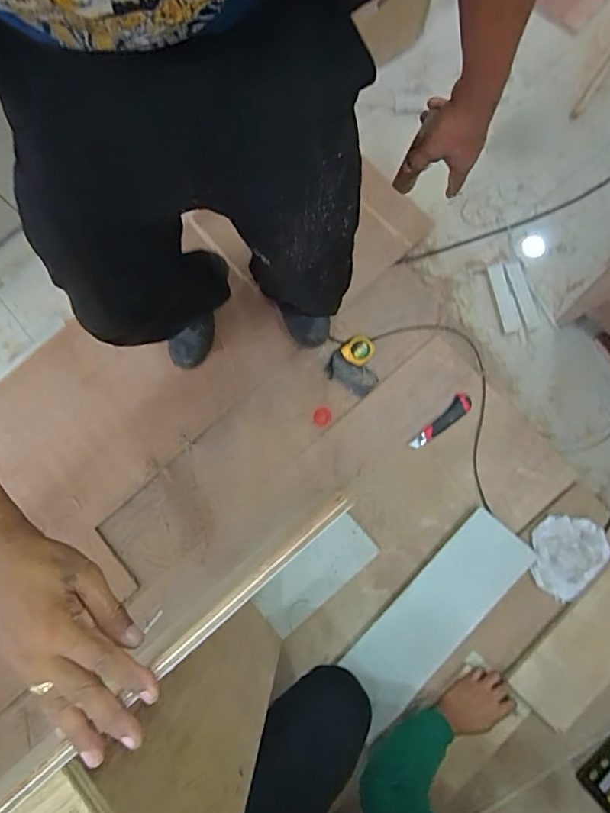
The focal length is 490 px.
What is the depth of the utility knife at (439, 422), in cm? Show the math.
Edges: (468, 395), (415, 449)
Actual size parallel to the image plane ~ 17.5 cm
Size in pixels = sqrt((468 - 415)**2 + (449 - 395)**2) = 76 px
Depth = focal length * actual size / size in pixels = 490 * 17.5 / 76 = 112.8 cm
